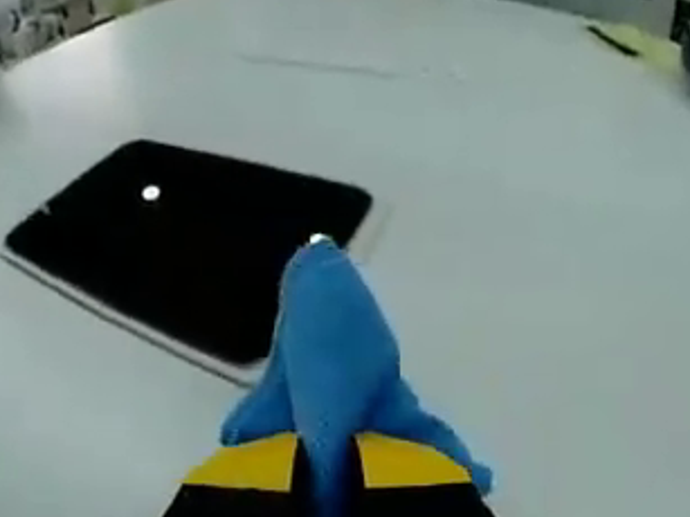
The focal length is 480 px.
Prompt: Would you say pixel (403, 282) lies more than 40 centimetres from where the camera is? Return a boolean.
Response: false

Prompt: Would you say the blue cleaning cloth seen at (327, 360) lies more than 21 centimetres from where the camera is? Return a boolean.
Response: false

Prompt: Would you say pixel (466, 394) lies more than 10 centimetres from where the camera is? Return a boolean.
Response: true

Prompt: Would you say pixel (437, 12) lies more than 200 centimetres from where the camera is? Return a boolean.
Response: false

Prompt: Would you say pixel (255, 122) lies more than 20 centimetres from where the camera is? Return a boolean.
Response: true

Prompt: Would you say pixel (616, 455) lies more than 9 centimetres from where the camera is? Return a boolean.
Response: true

